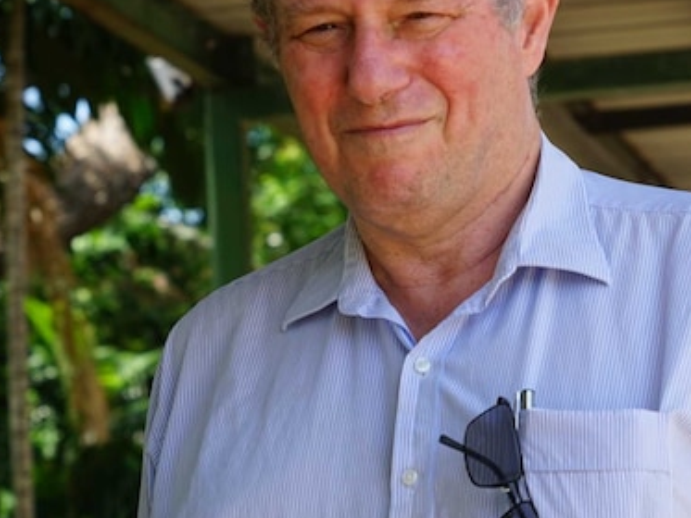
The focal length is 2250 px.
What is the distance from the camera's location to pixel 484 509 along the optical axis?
1690 millimetres

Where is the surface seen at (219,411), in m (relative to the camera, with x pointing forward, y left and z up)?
(1.91, 0.11, -0.13)

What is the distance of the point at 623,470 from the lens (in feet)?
5.39

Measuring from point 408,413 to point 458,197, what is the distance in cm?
19

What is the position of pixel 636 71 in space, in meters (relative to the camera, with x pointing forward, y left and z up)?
(7.41, -0.95, 0.62)

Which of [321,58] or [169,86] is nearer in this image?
[321,58]

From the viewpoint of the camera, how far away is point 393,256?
1882 mm

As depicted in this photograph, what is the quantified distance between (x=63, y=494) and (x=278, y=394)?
9.40 metres

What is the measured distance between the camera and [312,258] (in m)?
2.00

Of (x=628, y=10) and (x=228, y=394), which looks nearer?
(x=228, y=394)

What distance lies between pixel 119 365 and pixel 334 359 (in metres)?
11.0

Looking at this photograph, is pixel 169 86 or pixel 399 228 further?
pixel 169 86

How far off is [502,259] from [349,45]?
0.21 metres

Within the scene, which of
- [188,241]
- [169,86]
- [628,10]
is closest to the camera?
[628,10]

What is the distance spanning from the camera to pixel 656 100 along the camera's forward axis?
359 inches

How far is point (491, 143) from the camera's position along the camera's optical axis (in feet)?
6.01

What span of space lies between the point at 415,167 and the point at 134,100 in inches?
278

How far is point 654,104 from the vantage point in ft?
30.1

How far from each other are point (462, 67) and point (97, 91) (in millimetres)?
7012

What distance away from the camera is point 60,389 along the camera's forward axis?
40.4ft

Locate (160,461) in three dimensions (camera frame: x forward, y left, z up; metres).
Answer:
(2.00, 0.16, -0.18)

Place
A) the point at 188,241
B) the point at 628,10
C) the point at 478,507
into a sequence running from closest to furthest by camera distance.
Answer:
the point at 478,507 → the point at 628,10 → the point at 188,241

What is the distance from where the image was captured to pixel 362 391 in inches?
71.7
